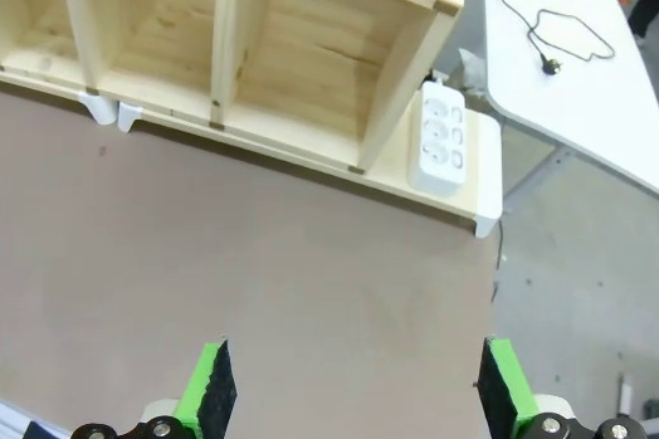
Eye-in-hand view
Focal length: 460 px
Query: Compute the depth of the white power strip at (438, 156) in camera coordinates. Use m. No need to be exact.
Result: 0.60 metres
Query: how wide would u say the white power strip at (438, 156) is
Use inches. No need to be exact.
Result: 3 inches
